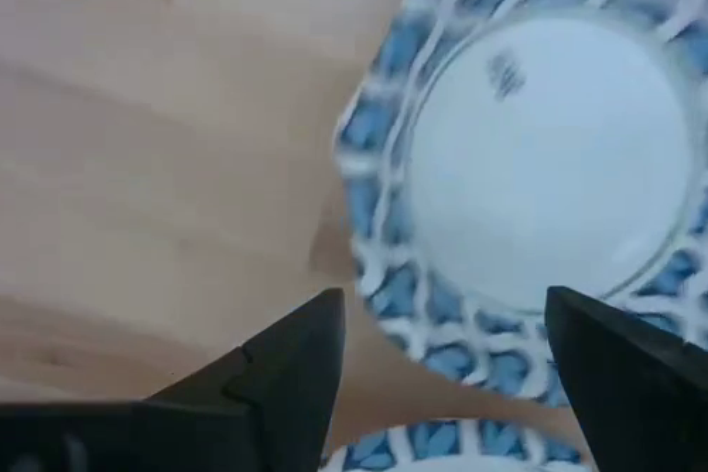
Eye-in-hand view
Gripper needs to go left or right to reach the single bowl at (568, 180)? Right, I think.
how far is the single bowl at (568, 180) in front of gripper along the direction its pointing Estimated 104 millimetres.
